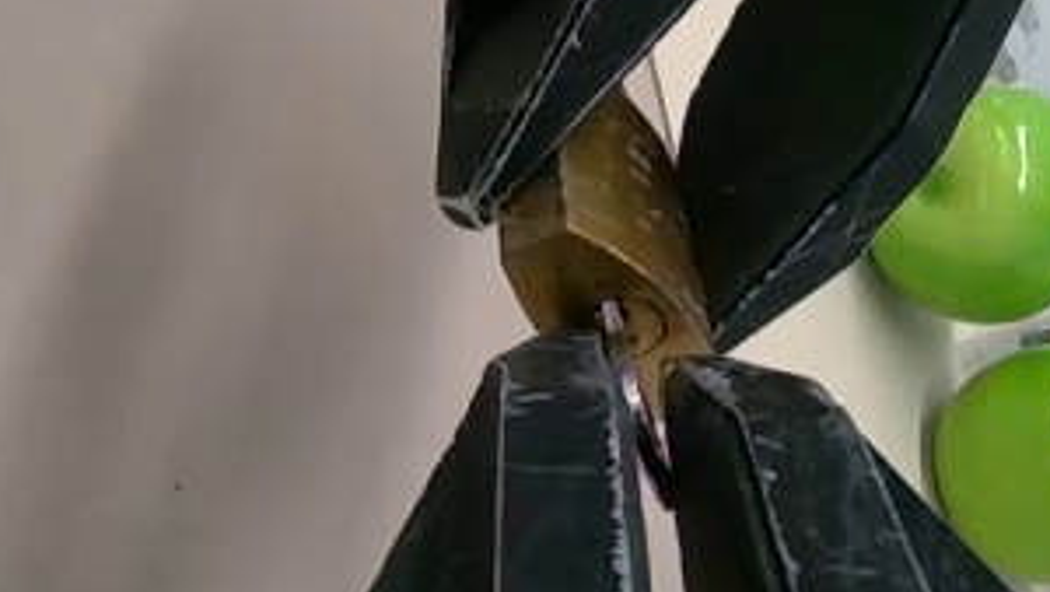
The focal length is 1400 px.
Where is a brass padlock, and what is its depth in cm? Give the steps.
Pixel: (596, 225)
Opposite edges: (540, 172), (710, 329)
Apparent span = √((710 − 540)² + (329 − 172)²) = 231 px
Physical span ≈ 2.0 cm
Distance from the camera = focal length × physical span / apparent span = 1400 × 2.0 / 231 = 12.1 cm
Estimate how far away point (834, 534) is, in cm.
7.2
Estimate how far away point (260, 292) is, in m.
0.22
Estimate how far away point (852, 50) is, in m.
0.14
